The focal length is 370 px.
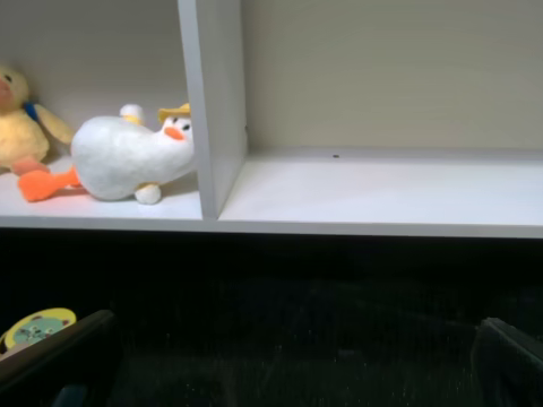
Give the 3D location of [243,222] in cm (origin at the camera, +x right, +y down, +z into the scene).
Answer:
(-2.2, 1.6, 31.6)

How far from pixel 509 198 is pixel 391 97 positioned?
0.580 ft

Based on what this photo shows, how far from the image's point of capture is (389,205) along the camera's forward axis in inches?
13.09

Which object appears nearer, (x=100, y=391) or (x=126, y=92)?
(x=100, y=391)

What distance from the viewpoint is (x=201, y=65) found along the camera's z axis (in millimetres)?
269

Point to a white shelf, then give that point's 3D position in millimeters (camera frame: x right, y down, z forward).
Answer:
(448, 193), at (173, -9, 350)

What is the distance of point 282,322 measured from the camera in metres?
0.33

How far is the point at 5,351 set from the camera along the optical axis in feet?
1.04

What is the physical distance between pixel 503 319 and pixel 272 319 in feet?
0.69

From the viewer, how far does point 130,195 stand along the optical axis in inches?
13.72

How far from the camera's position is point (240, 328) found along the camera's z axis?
329 mm

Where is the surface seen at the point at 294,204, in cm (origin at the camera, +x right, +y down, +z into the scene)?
(2.2, 0.1, 34.1)

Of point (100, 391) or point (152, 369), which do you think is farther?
point (152, 369)

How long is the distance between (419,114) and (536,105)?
0.14 metres

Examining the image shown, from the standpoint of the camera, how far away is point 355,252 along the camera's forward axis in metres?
0.42

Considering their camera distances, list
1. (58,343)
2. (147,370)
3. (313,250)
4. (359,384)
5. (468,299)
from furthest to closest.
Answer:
1. (313,250)
2. (468,299)
3. (147,370)
4. (359,384)
5. (58,343)

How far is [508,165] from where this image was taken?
1.346 ft

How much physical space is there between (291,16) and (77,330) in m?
0.40
